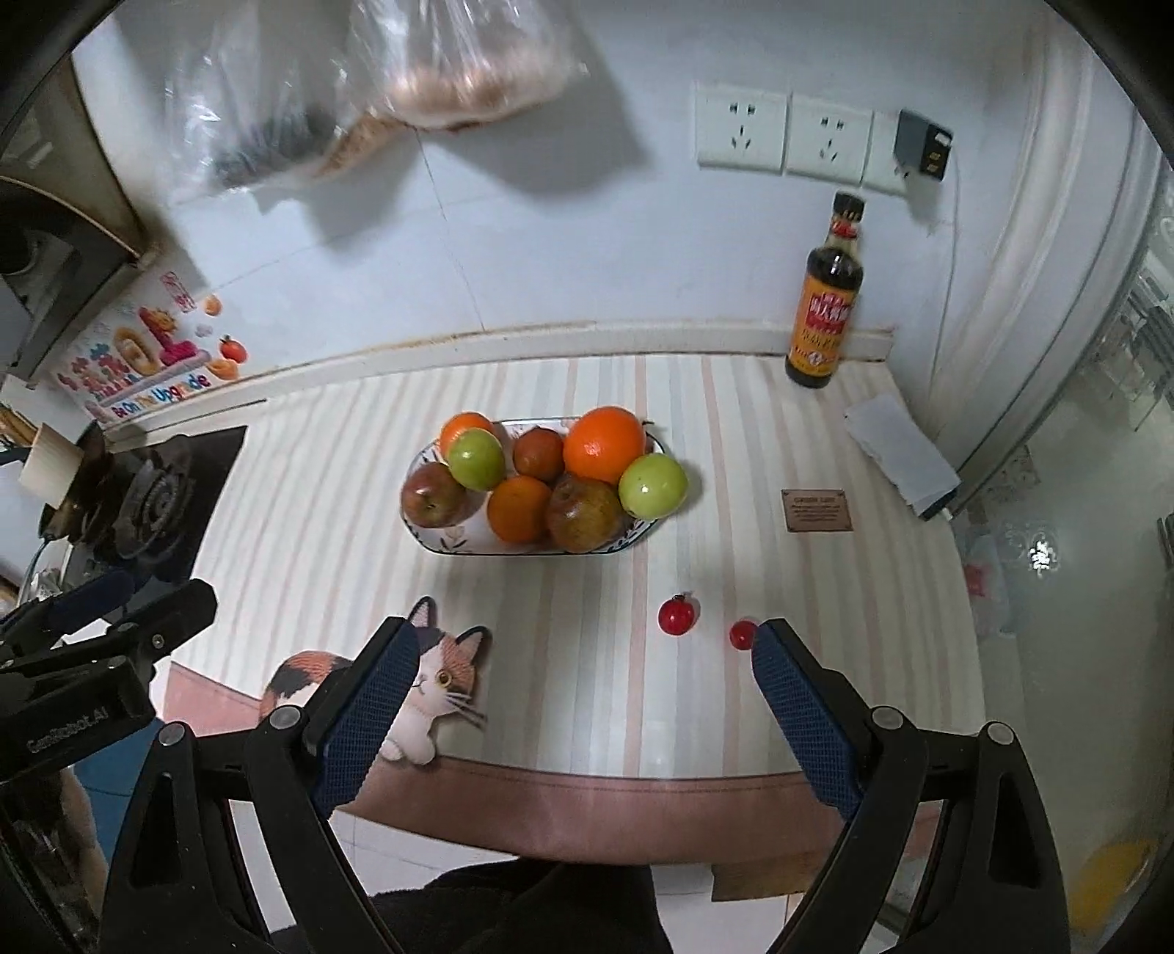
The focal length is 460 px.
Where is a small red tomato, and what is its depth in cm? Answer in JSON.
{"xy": [679, 614], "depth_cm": 36.3}
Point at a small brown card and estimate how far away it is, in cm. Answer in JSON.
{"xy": [808, 511], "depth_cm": 41.9}
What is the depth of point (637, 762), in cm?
32.5
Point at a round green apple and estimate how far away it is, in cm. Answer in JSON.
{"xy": [654, 485], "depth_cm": 37.1}
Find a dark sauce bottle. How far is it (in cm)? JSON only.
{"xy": [833, 279], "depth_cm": 36.8}
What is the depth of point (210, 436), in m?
0.612
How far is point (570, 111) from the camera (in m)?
0.299
